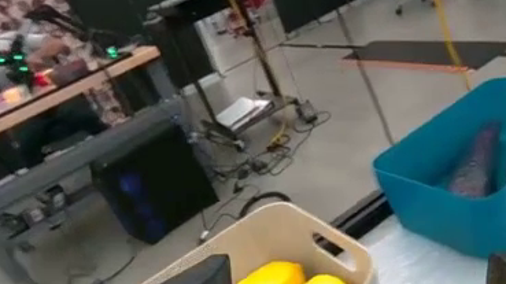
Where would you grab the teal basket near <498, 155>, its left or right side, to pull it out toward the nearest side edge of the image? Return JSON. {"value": "right"}
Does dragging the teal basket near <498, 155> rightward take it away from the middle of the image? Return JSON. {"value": "yes"}
